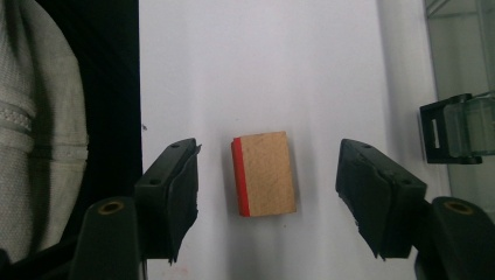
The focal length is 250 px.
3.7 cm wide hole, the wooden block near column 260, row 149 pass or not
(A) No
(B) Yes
(B) Yes
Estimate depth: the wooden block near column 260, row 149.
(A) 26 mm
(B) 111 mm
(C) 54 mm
(B) 111 mm
